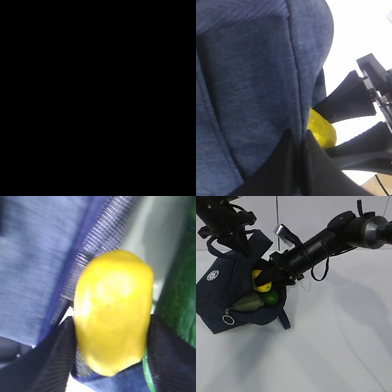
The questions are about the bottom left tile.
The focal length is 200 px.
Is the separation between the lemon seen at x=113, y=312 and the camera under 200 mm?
yes
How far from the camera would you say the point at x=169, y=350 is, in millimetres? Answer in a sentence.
The point at x=169, y=350 is at a depth of 81 mm.
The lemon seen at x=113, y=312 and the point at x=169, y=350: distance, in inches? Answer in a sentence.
As the crow flies, the lemon seen at x=113, y=312 to the point at x=169, y=350 is 1.3 in.
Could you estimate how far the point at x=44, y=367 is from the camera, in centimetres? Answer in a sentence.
The distance from the camera to the point at x=44, y=367 is 7.4 cm.
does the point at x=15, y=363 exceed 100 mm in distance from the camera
no
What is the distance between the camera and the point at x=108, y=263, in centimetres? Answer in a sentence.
The camera sees the point at x=108, y=263 at a depth of 10.3 cm.
